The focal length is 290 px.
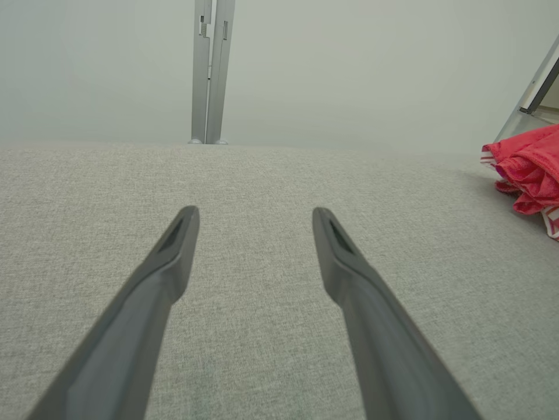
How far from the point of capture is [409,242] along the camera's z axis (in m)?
0.282

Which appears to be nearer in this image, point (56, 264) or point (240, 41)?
point (56, 264)

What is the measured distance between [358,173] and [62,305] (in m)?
0.348

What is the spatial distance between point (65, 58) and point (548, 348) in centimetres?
78.0

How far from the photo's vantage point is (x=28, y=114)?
52.0cm

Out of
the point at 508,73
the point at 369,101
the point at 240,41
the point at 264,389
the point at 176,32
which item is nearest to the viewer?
the point at 264,389

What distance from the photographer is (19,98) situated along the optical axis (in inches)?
19.61

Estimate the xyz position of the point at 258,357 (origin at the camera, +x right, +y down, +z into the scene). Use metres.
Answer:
(-0.012, 0.085, 0.166)

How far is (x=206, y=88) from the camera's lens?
617mm

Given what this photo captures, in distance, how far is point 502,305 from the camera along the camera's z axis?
248mm

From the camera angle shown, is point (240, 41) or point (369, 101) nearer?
point (240, 41)

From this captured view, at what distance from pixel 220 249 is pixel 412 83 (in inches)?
31.03

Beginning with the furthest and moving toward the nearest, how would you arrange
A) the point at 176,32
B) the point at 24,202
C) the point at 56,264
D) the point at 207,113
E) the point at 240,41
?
the point at 207,113 > the point at 240,41 > the point at 176,32 > the point at 24,202 > the point at 56,264

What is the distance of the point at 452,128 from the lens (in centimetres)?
93.7

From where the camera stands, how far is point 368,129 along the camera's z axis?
0.832 metres

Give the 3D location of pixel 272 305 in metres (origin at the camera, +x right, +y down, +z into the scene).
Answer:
(-0.005, 0.064, 0.194)

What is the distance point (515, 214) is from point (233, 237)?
37.2 cm

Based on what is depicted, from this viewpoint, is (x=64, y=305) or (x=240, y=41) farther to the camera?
(x=240, y=41)

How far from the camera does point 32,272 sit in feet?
0.552

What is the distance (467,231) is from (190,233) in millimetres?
326

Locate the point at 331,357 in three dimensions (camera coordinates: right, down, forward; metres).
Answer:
(0.031, 0.089, 0.178)

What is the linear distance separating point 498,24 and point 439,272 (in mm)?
864

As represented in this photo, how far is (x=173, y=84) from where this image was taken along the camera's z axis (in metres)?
0.586
